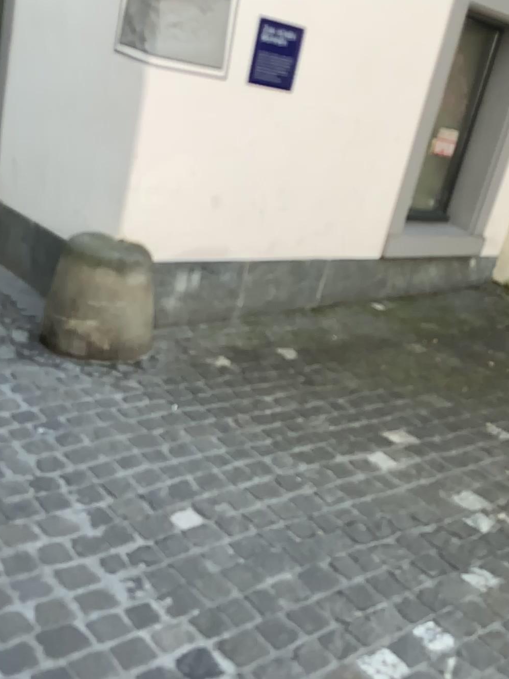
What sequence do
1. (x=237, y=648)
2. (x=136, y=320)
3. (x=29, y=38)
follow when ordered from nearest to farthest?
(x=237, y=648), (x=136, y=320), (x=29, y=38)

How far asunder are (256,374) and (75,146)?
1.40 metres

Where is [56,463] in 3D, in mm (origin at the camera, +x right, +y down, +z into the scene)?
(-637, 398, 2616)

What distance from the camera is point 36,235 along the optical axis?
4318 millimetres

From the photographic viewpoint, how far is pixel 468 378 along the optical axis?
4.00m

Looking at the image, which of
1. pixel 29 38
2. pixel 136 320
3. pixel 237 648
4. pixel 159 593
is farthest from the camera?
pixel 29 38

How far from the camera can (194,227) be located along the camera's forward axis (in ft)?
12.2

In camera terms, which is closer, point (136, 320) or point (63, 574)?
point (63, 574)

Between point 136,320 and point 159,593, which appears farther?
point 136,320

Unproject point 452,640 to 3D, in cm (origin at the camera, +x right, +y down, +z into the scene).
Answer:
(52, 79, 206)

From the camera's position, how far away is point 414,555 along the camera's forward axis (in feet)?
7.92

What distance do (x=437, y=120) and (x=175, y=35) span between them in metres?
1.97

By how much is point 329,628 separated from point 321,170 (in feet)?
8.70

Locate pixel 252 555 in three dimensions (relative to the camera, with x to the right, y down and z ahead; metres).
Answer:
(-0.01, 0.62, 2.31)

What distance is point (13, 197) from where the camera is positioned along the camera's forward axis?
14.9 ft

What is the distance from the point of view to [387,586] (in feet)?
7.38

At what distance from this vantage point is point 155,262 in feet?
11.9

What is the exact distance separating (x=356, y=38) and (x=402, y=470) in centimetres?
218

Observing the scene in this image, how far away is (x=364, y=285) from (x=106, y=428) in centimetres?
245

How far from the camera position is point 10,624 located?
1905 mm

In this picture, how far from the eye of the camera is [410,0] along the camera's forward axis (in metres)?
4.05

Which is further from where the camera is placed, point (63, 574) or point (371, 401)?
point (371, 401)

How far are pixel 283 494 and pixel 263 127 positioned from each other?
6.18 feet
